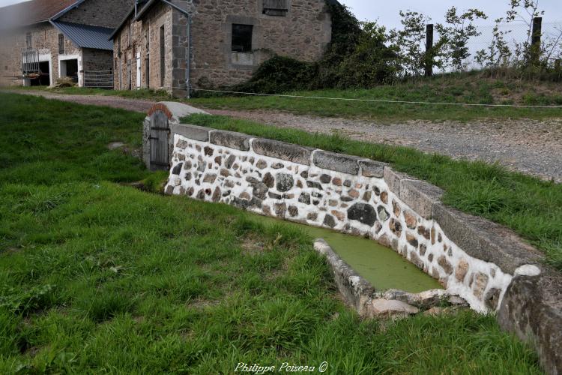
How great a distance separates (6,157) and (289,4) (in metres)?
12.8

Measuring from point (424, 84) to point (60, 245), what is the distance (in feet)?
39.2

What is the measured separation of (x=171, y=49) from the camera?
16.5m

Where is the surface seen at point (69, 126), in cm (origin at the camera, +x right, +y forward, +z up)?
(-467, 1023, 135)

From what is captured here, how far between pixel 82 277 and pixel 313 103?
33.8ft

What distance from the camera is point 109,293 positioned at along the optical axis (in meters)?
3.60

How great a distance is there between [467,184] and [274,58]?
573 inches

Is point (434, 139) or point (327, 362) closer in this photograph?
point (327, 362)

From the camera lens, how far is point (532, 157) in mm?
6875

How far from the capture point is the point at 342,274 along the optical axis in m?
3.80

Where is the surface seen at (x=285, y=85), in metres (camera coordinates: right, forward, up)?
(0.16, 17.77, 3.91)

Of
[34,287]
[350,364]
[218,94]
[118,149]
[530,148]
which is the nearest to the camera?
[350,364]

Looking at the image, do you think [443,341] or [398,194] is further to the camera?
[398,194]

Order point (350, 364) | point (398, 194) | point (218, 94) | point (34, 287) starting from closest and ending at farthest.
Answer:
1. point (350, 364)
2. point (34, 287)
3. point (398, 194)
4. point (218, 94)

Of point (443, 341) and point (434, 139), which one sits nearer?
point (443, 341)

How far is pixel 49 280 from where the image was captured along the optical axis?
386 cm

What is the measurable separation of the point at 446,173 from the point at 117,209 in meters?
3.85

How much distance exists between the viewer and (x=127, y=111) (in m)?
11.6

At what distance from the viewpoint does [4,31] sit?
265cm

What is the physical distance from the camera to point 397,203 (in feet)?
16.3

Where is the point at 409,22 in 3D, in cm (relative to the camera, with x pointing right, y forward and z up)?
(429, 1549, 549)

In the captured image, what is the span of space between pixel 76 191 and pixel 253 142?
2584 millimetres

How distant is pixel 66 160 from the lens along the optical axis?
27.6ft
